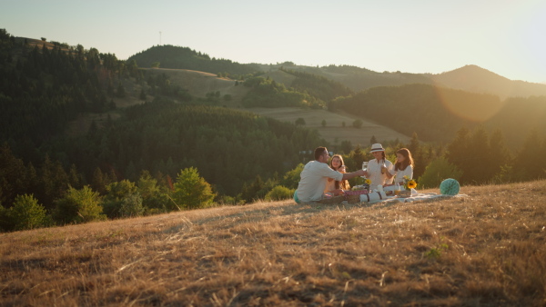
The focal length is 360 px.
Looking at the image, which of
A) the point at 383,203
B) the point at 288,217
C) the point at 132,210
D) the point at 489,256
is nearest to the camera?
the point at 489,256

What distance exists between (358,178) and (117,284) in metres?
52.5

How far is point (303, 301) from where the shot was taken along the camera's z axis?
13.9ft

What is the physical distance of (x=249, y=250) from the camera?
20.1 ft

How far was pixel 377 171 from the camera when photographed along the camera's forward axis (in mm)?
12680

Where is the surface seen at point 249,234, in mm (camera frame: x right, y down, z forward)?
(-469, 1647, 7273)

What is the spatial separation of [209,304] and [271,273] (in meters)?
0.98

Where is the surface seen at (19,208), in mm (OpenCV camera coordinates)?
(-32124, 6979, 45594)

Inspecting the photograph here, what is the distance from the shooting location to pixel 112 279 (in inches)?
204

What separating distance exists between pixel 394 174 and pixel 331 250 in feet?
24.5

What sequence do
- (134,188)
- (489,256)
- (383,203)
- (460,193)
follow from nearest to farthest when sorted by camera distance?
(489,256) < (383,203) < (460,193) < (134,188)

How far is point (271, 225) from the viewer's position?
789 cm

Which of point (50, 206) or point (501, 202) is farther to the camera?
point (50, 206)

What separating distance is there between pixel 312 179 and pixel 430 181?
34714 mm

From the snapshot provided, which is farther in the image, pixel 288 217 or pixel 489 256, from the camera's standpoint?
pixel 288 217

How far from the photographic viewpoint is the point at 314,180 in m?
12.2

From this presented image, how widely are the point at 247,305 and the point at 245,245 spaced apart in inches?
93.5

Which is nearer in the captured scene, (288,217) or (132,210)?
(288,217)

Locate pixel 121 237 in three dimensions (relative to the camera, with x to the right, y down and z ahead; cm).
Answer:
(-348, 193, 825)

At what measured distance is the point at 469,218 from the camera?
292 inches

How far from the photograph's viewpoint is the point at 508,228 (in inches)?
249

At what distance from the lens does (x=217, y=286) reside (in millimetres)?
4641

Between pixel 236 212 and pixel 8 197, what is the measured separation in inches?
3282
